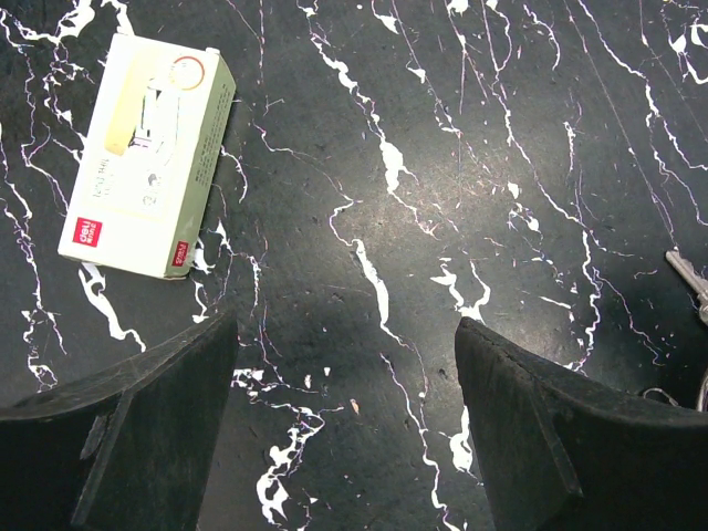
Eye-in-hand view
Q1. How long would the white-green box be if I held it up to a ruler in metres? Just the number.
A1. 0.111

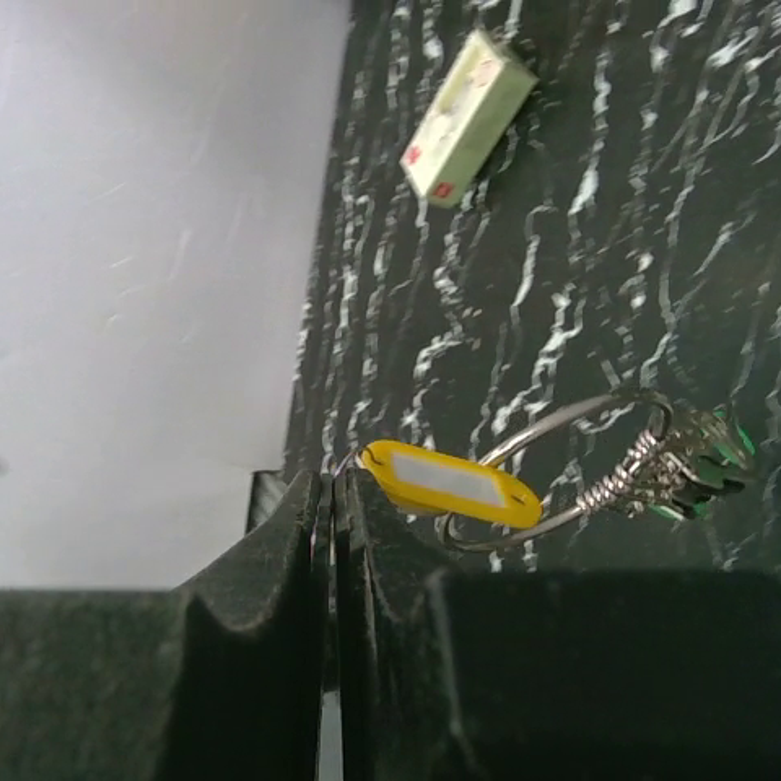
Q2. How long would the small white box be if I held it up to a ruler in metres? Just the number.
A2. 0.114

